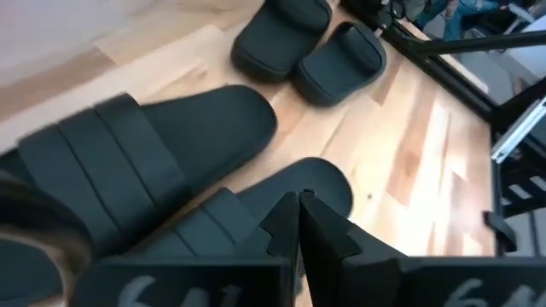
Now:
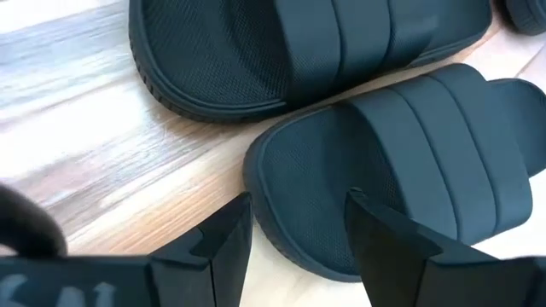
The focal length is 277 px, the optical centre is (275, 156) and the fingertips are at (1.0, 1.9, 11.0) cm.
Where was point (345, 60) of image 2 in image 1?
[121, 224]
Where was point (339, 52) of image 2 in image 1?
[111, 220]
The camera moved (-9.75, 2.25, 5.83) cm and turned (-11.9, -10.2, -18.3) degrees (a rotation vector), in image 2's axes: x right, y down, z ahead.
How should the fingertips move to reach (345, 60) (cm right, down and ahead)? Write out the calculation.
Same point in image 1: (121, 224)
Lens distortion: small
Corrected for the turn = (121, 224) rotated by (11.9, 10.2, 18.3) degrees = (178, 124)
Parallax in x = 178 − 345 = -167 px
Pixels from centre = 178 − 275 = -97 px
Depth = (focal length × move right − pixels from centre × move ahead) ÷ parallax = (277 × (-9.75) − (-97) × 5.83) ÷ (-167) = (-2700.75 − (-565.51)) ÷ (-167) = -2135.24 ÷ (-167) = 12.8 cm
Right of the camera = (x − centre x) × depth ÷ focal length = (345 − 275) × 12.8 ÷ 277 = 3.2 cm
Down from the camera = (y − centre y) × depth ÷ focal length = (60 − 156) × 12.8 ÷ 277 = -4.4 cm
Offset = (right, down, depth) − fingertips = (3.2, -4.4, 12.8) − (1.0, 1.9, 11.0) = (2.2, -6.3, 1.8) cm
If I closed now, would that point be between the fingertips? no
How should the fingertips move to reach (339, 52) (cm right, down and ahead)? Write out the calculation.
Same point in image 1: (111, 220)
Lens distortion: small
Corrected for the turn = (111, 220) rotated by (11.9, 10.2, 18.3) degrees = (170, 117)
Parallax in x = 170 − 339 = -169 px
Pixels from centre = 170 − 275 = -105 px
Depth = (focal length × move right − pixels from centre × move ahead) ÷ parallax = (277 × (-9.75) − (-105) × 5.83) ÷ (-169) = (-2700.75 − (-612.15)) ÷ (-169) = -2088.6 ÷ (-169) = 12.4 cm
Right of the camera = (x − centre x) × depth ÷ focal length = (339 − 275) × 12.4 ÷ 277 = 2.9 cm
Down from the camera = (y − centre y) × depth ÷ focal length = (52 − 156) × 12.4 ÷ 277 = -4.7 cm
Offset = (right, down, depth) − fingertips = (2.9, -4.7, 12.4) − (1.0, 1.9, 11.0) = (1.9, -6.6, 1.4) cm
If I closed now, would that point be between the fingertips? no
